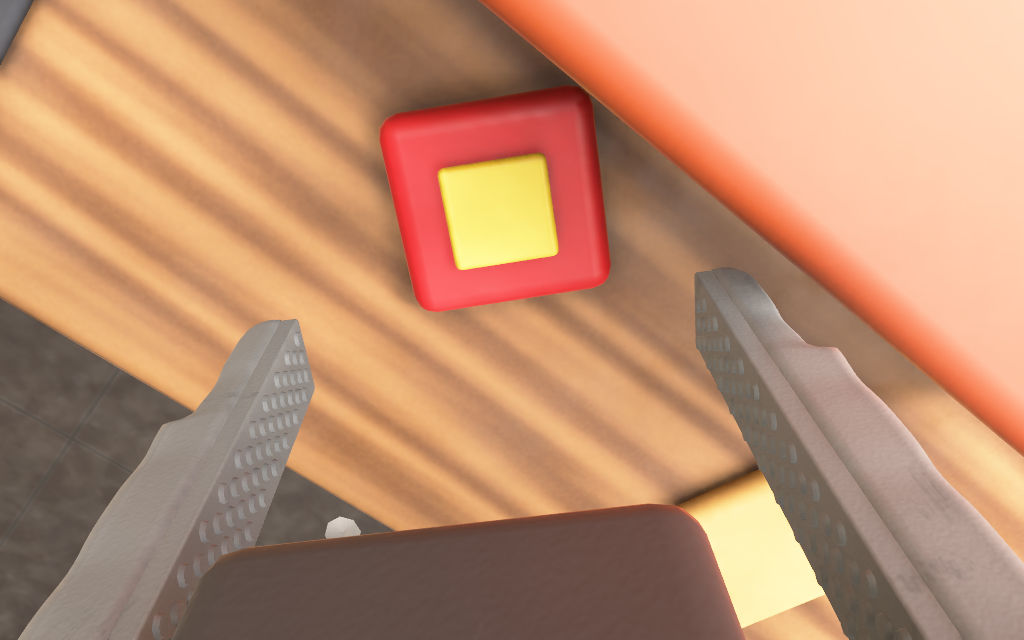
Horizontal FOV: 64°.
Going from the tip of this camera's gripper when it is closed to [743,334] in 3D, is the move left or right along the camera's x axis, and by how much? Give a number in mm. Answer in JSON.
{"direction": "right", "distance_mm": 42}

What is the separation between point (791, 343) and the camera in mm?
131

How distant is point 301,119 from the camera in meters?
0.230

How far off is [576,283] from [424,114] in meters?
0.065

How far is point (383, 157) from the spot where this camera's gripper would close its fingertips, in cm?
8.2

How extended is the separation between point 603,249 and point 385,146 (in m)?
0.068

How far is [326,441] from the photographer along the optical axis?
0.901 feet

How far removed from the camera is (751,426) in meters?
0.133

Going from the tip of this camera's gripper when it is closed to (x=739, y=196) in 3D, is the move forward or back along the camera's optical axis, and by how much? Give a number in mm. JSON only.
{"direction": "back", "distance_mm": 40}

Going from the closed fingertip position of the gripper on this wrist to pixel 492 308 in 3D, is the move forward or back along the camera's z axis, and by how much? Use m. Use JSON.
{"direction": "forward", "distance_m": 0.087}

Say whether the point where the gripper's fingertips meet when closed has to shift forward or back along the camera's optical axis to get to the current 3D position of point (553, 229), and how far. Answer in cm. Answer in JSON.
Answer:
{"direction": "forward", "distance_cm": 5.9}

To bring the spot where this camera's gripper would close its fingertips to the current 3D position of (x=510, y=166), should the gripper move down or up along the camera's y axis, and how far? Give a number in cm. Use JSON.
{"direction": "up", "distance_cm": 4.4}

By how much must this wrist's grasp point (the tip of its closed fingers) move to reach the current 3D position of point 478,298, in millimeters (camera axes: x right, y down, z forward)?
(-7, -9, 72)

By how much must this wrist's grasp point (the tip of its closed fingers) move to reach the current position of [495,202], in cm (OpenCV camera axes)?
(-0.2, -3.5, 5.5)

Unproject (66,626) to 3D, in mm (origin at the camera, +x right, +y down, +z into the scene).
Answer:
(-50, 34, 91)

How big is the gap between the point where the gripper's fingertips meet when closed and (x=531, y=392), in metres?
0.103

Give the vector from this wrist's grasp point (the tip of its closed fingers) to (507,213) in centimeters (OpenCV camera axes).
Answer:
(0.1, -3.2, 5.6)

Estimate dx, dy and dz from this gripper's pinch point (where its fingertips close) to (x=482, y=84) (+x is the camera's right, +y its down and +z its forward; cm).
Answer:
(-0.6, -6.8, 5.8)

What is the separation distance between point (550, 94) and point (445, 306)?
68mm

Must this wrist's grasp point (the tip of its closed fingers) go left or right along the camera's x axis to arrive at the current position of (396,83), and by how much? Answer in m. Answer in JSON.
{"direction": "left", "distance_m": 0.030}
